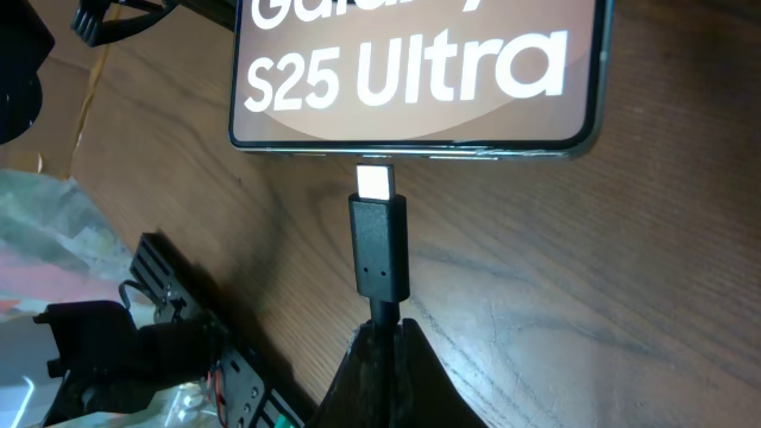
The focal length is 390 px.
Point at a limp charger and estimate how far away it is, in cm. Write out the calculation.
Pixel: (379, 243)
Edges: (353, 246), (407, 244)
Span in the image = √((407 − 353)² + (246 − 244)²) = 54 px
Actual span ≈ 1.3 cm
Distance = focal length × actual span / span in the image = 390 × 1.3 / 54 = 9.4 cm
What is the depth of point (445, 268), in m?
0.300
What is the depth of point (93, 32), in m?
0.133
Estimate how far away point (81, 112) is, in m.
0.729
